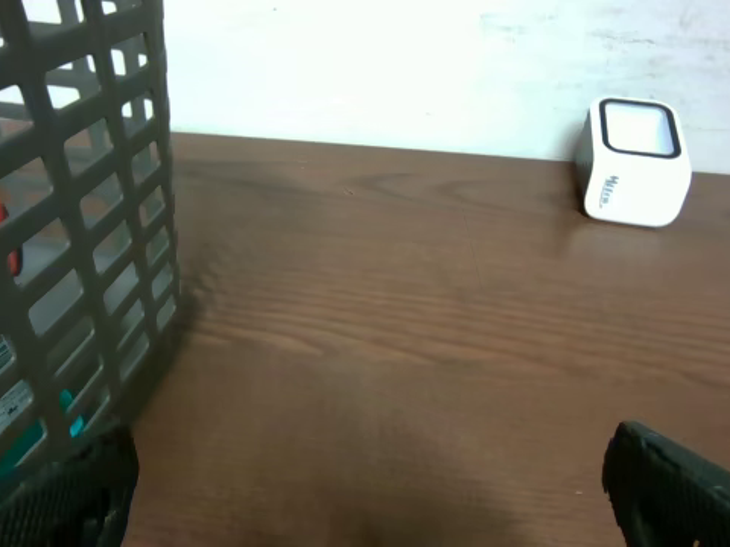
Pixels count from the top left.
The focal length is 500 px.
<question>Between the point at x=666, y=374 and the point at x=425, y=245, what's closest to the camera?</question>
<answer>The point at x=666, y=374, by the look of it.</answer>
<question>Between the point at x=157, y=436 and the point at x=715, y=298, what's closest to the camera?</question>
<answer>The point at x=157, y=436, by the look of it.</answer>
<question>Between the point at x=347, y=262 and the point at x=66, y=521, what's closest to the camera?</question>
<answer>The point at x=66, y=521, by the look of it.</answer>
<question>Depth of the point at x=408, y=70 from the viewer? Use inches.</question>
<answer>It's 21.7 inches away.</answer>
